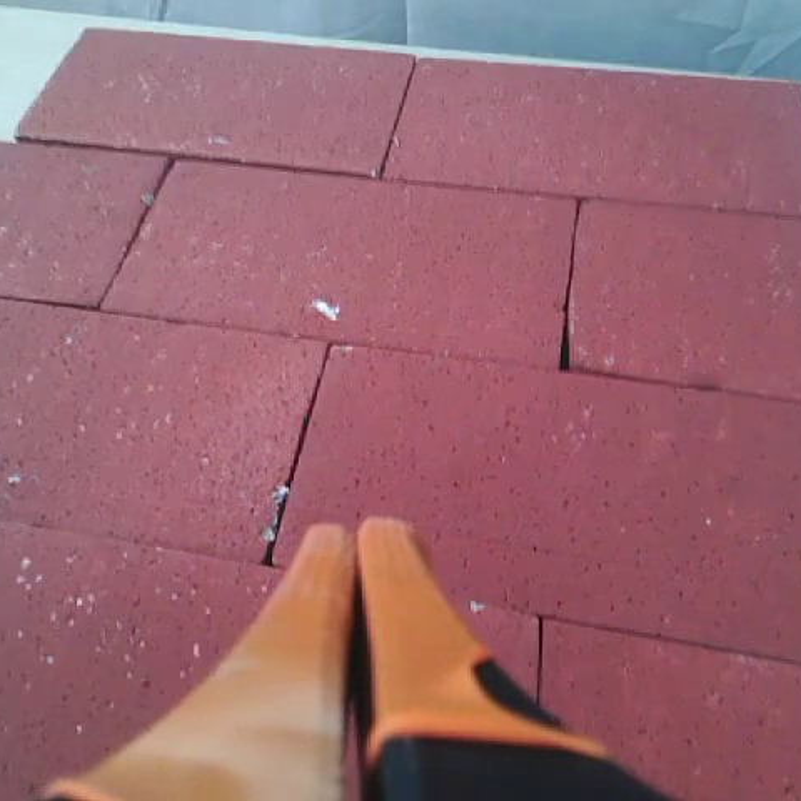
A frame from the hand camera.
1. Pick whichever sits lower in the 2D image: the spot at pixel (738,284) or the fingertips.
The fingertips are lower in the 2D image.
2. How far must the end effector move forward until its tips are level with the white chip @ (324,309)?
Still 304 mm.
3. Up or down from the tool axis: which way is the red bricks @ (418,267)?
To aim directly at the red bricks @ (418,267), the end effector must shift, in its own frame, down.
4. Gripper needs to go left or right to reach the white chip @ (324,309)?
I'm going with left.
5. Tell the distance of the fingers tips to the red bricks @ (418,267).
Around 326 mm to the red bricks @ (418,267).
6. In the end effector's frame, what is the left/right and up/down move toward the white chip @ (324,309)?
The gripper should go 17 mm left and 48 mm down.
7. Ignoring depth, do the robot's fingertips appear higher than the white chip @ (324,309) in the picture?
No.
